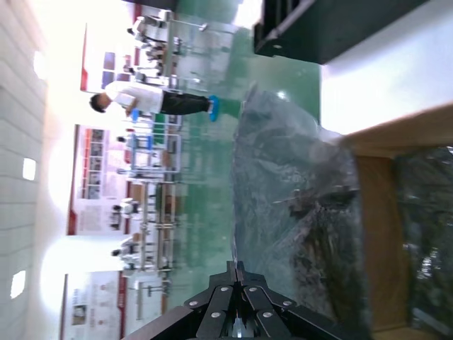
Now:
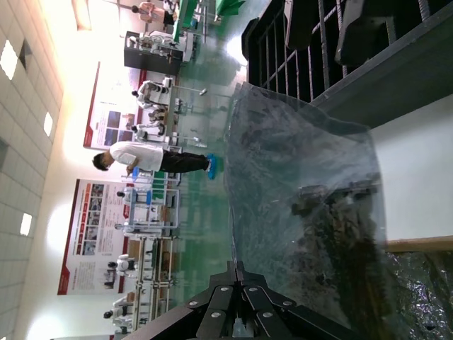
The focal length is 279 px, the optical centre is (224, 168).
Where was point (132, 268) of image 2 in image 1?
[136, 211]
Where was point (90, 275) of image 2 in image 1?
[97, 218]
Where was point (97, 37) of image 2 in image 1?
out of view
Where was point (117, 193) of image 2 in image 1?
[118, 138]
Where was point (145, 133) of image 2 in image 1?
[143, 75]
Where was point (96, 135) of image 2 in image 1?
[92, 78]
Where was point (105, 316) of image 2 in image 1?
[113, 254]
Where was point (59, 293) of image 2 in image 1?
[67, 234]
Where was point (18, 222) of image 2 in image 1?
[20, 167]
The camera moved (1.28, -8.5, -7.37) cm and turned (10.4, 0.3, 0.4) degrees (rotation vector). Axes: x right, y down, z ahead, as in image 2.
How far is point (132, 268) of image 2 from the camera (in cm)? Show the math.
Same point in image 1: (136, 211)
Lens distortion: small
With the camera's turn undone = (136, 211) rotated by (-10.4, -0.3, -0.4) degrees = (131, 266)
Parallax in y = 266 - 268 = -2 px, too small to triangulate
Depth ≈ 565.0 cm
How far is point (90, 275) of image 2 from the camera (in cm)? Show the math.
Same point in image 1: (97, 218)
Lens distortion: small
With the camera's turn undone = (97, 218) rotated by (-10.4, -0.3, -0.4) degrees = (89, 274)
Parallax in x = 89 - 90 = -1 px, too small to triangulate
Depth ≈ 576.0 cm
